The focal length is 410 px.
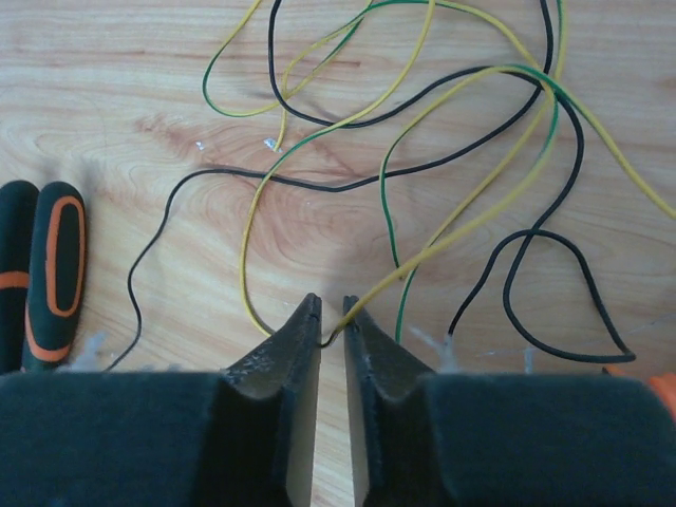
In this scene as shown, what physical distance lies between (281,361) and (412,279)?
0.073 meters

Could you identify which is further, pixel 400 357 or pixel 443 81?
pixel 443 81

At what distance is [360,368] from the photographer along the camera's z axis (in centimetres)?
8.4

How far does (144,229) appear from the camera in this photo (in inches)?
7.92

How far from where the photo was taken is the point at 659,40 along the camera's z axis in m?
0.123

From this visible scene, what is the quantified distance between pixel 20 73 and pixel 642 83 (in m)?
0.327

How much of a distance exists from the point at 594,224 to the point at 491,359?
0.053m

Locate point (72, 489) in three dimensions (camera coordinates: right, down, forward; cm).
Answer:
(-1.8, 1.7, 2.9)

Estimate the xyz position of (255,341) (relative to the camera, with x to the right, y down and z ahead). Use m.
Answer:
(-0.033, 0.038, 0.170)

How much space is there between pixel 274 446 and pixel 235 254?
0.434ft

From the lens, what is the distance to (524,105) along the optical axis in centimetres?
13.6

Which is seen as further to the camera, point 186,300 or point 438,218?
point 186,300

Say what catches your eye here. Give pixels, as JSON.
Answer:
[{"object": "yellow strand", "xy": [364, 301]}]

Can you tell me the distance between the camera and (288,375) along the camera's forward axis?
3.06 inches

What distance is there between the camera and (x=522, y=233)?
0.133 m

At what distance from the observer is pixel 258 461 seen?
0.170 ft

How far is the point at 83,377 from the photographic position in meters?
0.034
